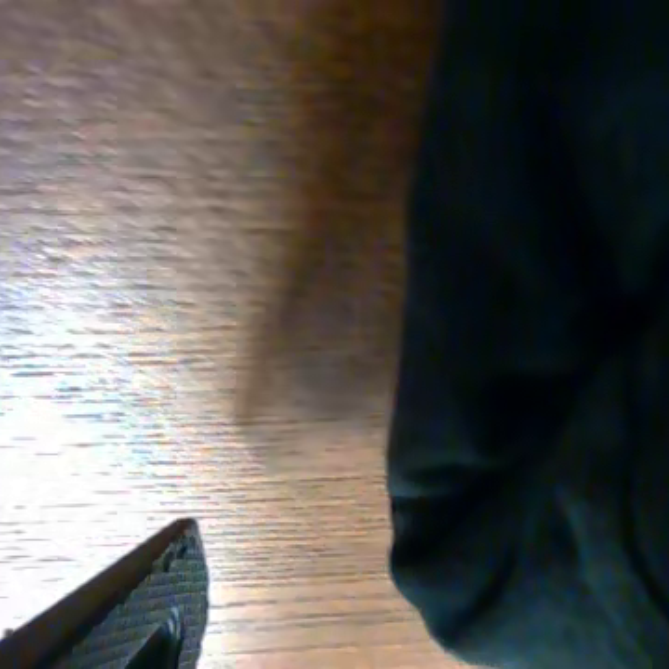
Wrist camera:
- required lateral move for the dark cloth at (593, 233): right
